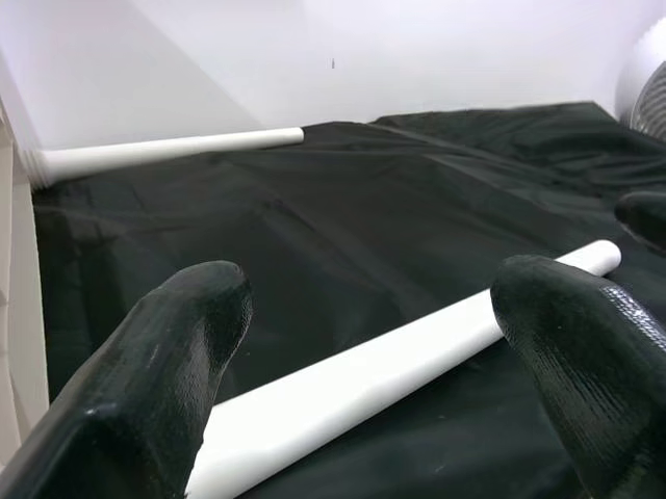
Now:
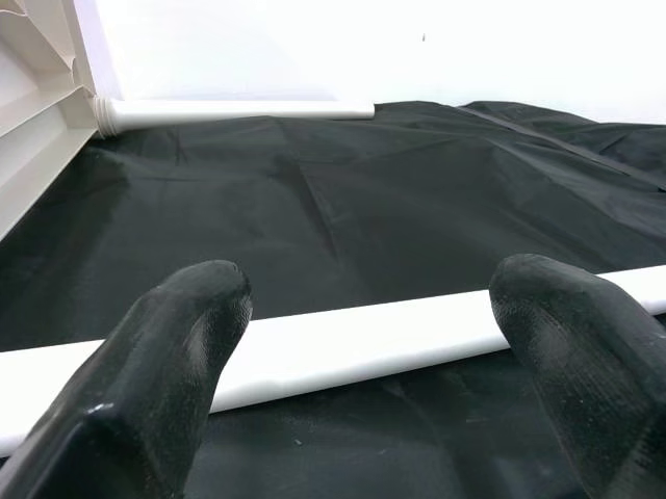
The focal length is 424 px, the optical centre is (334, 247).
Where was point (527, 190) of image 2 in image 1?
[477, 197]
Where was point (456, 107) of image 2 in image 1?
[368, 124]
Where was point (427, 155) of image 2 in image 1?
[383, 175]
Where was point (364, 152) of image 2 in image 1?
[328, 178]
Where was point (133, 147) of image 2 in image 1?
[78, 199]
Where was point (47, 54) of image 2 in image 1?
out of view
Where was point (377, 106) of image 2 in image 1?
[303, 130]
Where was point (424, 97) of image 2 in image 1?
[337, 117]
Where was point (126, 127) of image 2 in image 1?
[59, 178]
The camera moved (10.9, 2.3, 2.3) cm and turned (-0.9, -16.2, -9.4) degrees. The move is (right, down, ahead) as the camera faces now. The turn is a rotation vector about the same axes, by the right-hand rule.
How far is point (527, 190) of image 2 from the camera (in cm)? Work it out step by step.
In image 1: (477, 197)
Lens distortion: small
Corrected for the turn = (477, 197) rotated by (0.9, 16.2, 9.4) degrees = (637, 221)
Disparity in x = 637 - 527 = 110 px
Pixels from centre = 637 - 334 = 303 px
Depth = (focal length × move right - pixels from centre × move ahead) / disparity = (424 × 10.9 - 303 × 2.3) / 110 = (4621.6 - 696.9) / 110 = 3924.7 / 110 = 35.7 cm
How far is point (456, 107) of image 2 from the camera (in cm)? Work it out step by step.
In image 1: (368, 124)
Lens distortion: small
Corrected for the turn = (368, 124) rotated by (0.9, 16.2, 9.4) degrees = (517, 126)
Disparity in x = 517 - 456 = 61 px
Pixels from centre = 517 - 334 = 183 px
Depth = (focal length × move right - pixels from centre × move ahead) / disparity = (424 × 10.9 - 183 × 2.3) / 61 = (4621.6 - 420.9) / 61 = 4200.7 / 61 = 68.9 cm
